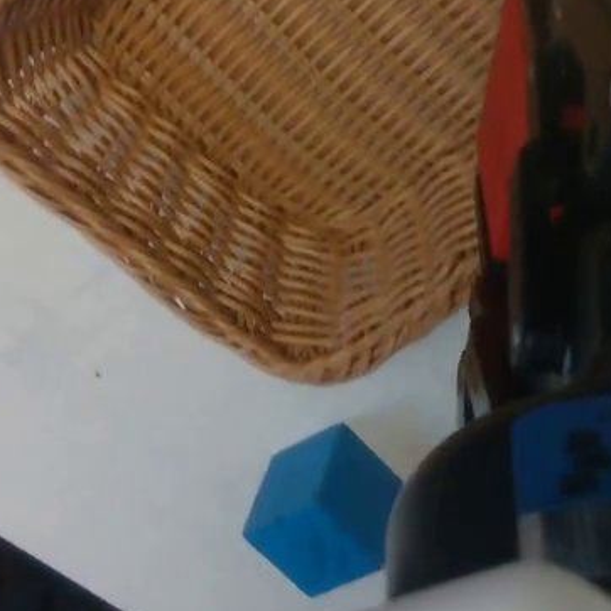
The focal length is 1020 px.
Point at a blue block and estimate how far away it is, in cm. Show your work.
Position in the image: (323, 502)
Edge pixels: (275, 564), (380, 459)
Apparent span = sqrt((380 - 275)^2 + (564 - 459)^2) = 148 px
Real span: about 6.8 cm
Depth = focal length * real span / apparent span = 1020 * 6.8 / 148 = 46.9 cm
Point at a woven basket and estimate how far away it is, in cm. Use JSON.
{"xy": [218, 46], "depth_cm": 37.4}
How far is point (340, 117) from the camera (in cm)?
37.9
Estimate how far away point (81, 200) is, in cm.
36.8
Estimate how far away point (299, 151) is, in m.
0.39
